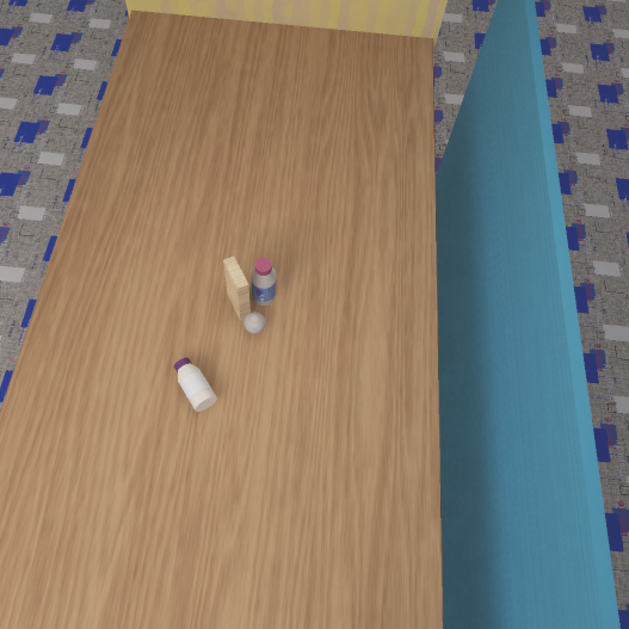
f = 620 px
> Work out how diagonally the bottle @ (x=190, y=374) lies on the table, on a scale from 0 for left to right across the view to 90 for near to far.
About 57 deg
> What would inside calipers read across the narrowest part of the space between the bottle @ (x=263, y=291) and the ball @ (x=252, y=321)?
About 2.9 cm
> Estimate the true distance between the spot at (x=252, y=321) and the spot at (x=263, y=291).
About 5.9 cm
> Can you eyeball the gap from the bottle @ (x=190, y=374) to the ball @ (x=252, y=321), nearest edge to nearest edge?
About 11.4 cm
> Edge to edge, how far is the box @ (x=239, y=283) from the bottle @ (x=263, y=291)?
About 1.9 cm
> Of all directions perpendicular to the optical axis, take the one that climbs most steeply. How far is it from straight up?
About 62 deg
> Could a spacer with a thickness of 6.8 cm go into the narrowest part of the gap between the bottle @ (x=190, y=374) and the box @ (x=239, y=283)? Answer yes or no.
Yes
